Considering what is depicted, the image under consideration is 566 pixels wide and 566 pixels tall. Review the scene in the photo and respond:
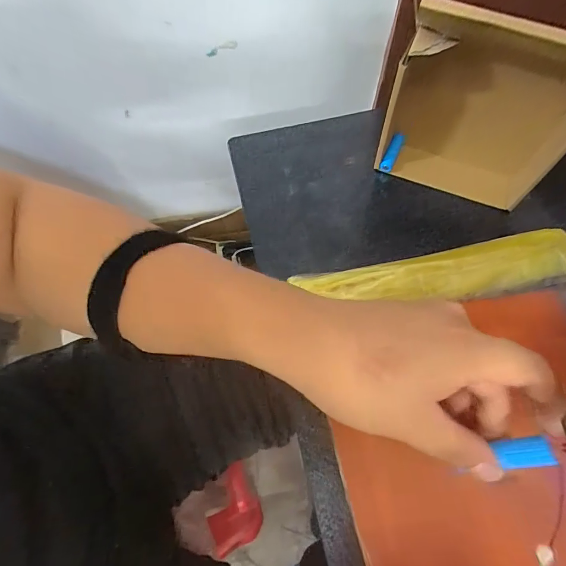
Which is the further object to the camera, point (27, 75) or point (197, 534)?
point (27, 75)

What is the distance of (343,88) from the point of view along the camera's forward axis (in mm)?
854

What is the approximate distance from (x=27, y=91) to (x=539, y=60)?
743 millimetres

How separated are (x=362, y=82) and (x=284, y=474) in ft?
3.166

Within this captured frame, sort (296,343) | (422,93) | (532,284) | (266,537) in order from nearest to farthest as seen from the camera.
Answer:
(296,343) → (532,284) → (422,93) → (266,537)

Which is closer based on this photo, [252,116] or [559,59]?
[559,59]

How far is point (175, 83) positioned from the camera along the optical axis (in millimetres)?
616

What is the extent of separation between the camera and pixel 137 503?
39.3 cm

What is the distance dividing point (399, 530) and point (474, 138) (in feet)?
1.264

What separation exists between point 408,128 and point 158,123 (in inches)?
19.19

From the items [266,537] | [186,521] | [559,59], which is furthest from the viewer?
[266,537]

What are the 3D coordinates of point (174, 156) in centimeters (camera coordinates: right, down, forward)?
(-22.7, -26.5, 77.9)

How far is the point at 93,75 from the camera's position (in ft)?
1.987

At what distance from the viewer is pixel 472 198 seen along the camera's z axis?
16.26 inches

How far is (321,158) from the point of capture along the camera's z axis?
1.450 ft

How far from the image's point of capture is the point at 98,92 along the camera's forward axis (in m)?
0.639

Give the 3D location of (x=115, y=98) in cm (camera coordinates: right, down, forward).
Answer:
(-28.9, -31.8, 64.9)

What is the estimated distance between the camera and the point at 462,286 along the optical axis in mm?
247

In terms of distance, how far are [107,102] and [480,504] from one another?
764 millimetres

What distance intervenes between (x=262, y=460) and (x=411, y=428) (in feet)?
2.832

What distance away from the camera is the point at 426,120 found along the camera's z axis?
15.94 inches

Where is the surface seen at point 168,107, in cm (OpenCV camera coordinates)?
(-20.4, -31.2, 66.6)

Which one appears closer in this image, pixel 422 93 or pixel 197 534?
pixel 422 93
